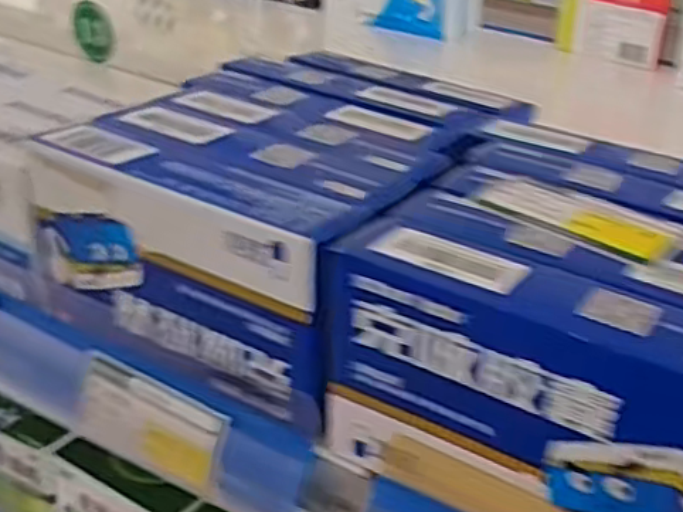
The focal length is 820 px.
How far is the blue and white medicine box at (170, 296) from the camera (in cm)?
31.2
